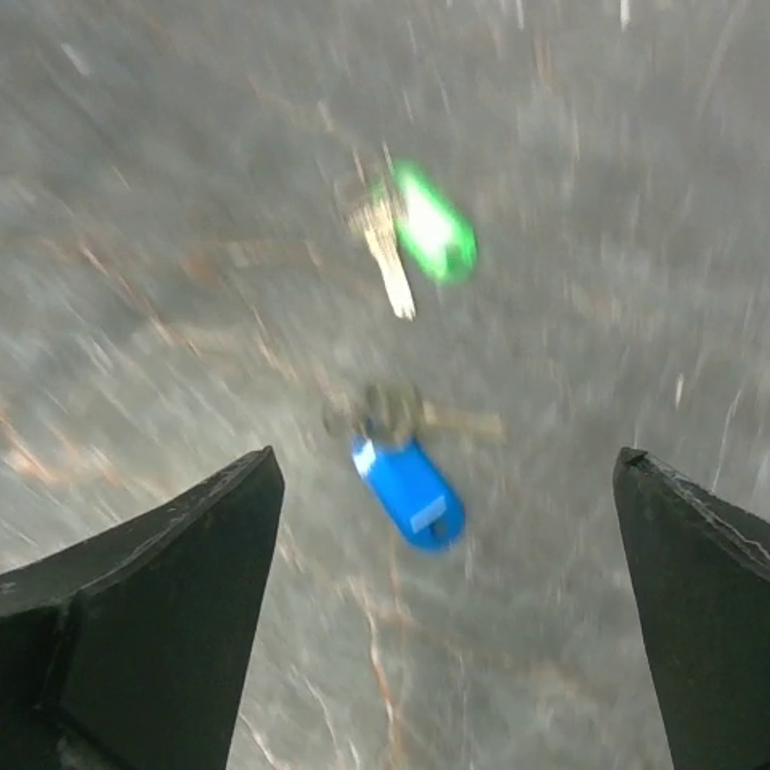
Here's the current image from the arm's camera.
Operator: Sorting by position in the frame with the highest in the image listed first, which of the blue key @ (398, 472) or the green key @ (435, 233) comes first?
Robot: The green key
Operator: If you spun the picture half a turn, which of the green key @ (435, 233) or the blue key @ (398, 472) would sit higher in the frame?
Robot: The blue key
